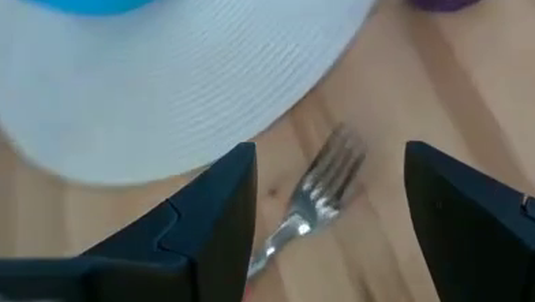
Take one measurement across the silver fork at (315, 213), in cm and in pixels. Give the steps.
Real size ≈ 2.5 cm
Edge pixels: (291, 198), (330, 223)
Apparent size = √((330 − 291)² + (223 − 198)²) = 46 px
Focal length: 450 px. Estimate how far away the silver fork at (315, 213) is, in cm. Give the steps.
Distance from the camera = focal length × real size / apparent size = 450 × 2.5 / 46 = 24.5 cm
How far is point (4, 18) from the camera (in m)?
0.391
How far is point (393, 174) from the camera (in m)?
0.225
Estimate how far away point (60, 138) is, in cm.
31.5
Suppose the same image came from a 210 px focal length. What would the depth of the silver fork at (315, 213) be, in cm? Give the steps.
Distance from the camera = focal length × real size / apparent size = 210 × 2.5 / 46 = 11.4 cm
